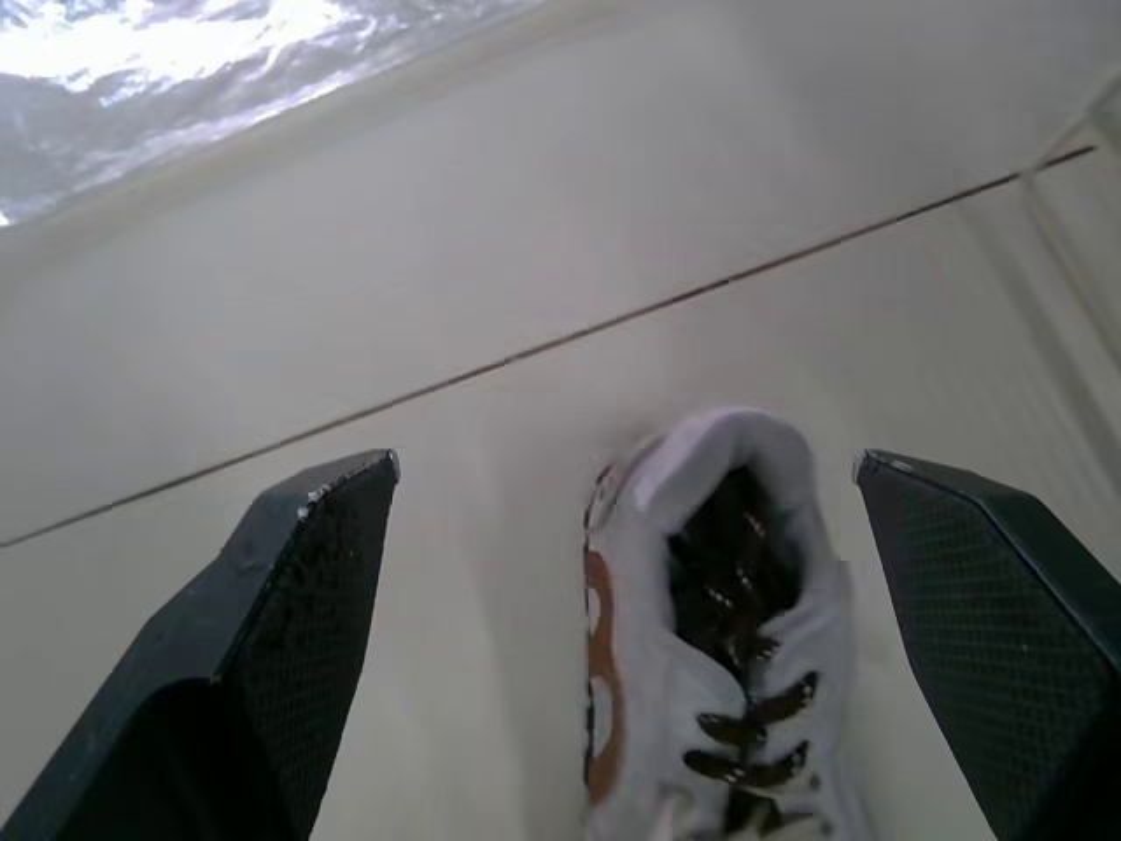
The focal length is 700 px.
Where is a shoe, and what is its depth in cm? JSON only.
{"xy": [719, 582], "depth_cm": 15.2}
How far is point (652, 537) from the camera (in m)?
0.155
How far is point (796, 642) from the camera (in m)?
0.141
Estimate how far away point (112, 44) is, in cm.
23.5
